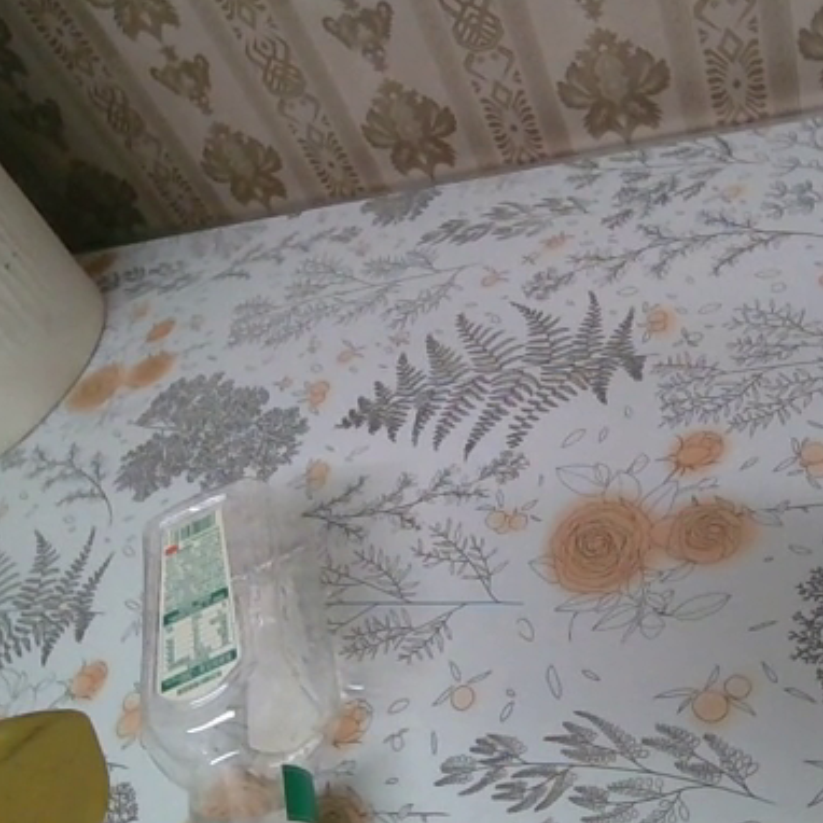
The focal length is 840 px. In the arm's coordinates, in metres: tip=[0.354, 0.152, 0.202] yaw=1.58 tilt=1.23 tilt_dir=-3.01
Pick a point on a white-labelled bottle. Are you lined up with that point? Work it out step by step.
White-labelled bottle: pixel (227, 643)
Going straight down, the gripper lands: below the picture
Offset right in the picture ≈ -0.146 m
Offset up in the picture ≈ 0.107 m
Picture right, in the arm's axes = (cos(yaw), sin(yaw)) = (cos(1.58), sin(1.58)) = (-0.009, 1.000)
Picture up, in the arm's axes = (-sin(yaw), cos(yaw)) = (-1.000, -0.009)
Move = offset right × picture right + offset up × picture up = -0.146 × (-0.009, 1.000) + 0.107 × (-1.000, -0.009) = (-0.106, -0.147) m
New position = tip + move = (0.354, 0.152) + (-0.106, -0.147) = (0.248, 0.005) m
Length of the move = √((-0.106)² + (-0.147)²) = 0.181 m
Lined up (within 0.02 m)? 0.181 ≥ 0.02, so no
